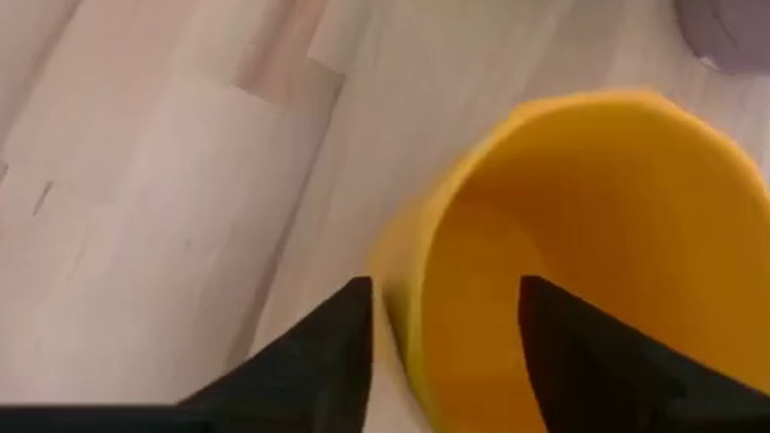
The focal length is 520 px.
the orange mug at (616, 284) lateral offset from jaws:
right 53 mm
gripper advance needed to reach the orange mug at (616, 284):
39 mm
